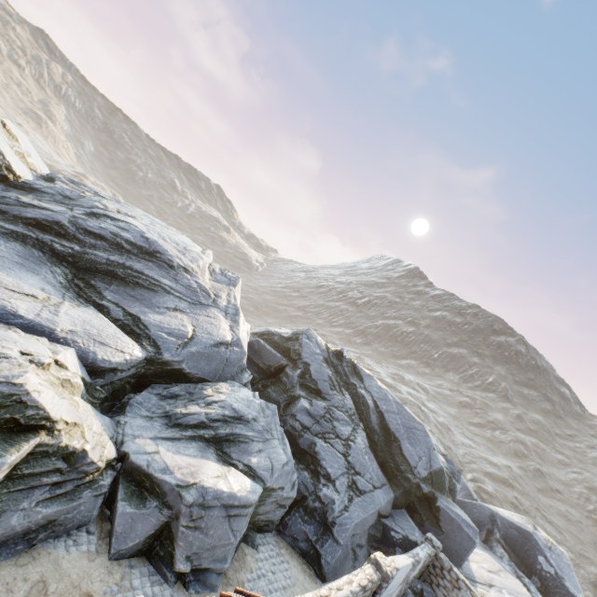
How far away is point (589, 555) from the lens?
3394cm

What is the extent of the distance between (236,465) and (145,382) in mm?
5019

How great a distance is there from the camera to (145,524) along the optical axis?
800 centimetres

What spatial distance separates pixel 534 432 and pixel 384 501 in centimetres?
6835

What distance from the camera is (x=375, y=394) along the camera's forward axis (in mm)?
19203

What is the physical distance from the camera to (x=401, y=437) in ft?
57.9

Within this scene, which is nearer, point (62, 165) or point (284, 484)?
point (284, 484)

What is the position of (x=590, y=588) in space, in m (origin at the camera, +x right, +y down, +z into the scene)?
(27.89, 27.62, 28.47)

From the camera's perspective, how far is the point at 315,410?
1608 cm

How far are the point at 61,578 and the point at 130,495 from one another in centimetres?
189

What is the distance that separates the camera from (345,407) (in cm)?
1734

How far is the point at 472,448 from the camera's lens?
44.8 m

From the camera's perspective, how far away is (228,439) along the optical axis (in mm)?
11320

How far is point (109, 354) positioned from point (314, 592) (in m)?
8.69

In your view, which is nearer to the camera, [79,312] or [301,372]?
[79,312]

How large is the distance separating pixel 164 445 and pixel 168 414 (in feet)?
4.70

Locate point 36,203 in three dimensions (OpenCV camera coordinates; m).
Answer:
(-11.89, -4.30, 13.56)

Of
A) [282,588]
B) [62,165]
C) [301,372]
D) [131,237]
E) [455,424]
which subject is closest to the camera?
[282,588]

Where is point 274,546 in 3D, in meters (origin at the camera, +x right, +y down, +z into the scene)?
(-0.93, 9.63, 11.61)

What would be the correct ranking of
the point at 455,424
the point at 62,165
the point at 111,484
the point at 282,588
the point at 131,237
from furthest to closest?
the point at 62,165 > the point at 455,424 > the point at 131,237 > the point at 282,588 > the point at 111,484

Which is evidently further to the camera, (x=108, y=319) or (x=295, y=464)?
(x=295, y=464)

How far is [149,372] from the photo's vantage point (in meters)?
11.9

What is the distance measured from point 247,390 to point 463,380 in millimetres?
75762
